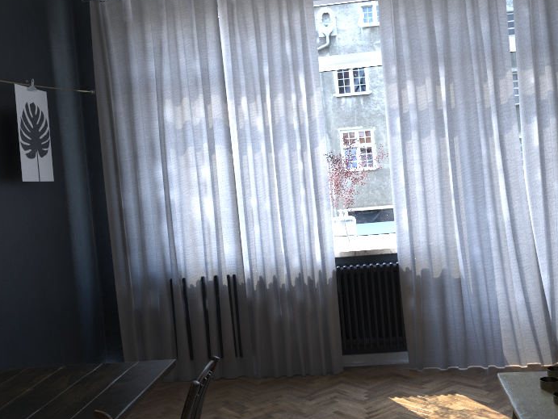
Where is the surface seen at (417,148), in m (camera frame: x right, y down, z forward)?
(0.94, -0.41, 4.86)

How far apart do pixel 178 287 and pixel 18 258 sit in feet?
4.02

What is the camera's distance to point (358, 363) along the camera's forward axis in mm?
5167

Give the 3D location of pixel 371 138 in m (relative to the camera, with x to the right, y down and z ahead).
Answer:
(0.69, -0.53, 5.27)

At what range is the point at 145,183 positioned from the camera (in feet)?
16.9

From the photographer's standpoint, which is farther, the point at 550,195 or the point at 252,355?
the point at 252,355

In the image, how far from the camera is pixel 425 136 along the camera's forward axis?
480cm

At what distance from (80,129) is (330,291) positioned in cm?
218

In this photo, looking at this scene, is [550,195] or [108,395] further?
[550,195]

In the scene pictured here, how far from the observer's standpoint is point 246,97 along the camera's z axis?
195 inches

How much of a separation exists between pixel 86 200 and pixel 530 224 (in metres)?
3.16

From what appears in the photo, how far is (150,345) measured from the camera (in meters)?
5.22

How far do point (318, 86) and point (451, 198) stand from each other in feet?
3.89

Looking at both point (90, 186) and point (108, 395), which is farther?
point (90, 186)

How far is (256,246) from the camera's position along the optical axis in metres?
5.05

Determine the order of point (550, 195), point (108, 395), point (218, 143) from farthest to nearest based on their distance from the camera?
point (218, 143), point (550, 195), point (108, 395)

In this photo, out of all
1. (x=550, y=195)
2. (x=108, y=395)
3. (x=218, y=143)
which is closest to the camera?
(x=108, y=395)

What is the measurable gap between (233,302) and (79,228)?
1.22m

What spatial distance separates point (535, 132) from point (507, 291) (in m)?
1.07

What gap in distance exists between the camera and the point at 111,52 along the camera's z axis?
5137 mm

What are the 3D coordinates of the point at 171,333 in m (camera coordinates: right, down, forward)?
(-0.77, 0.89, 5.20)

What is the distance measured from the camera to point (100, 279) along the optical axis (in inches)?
213

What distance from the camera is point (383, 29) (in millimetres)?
4831
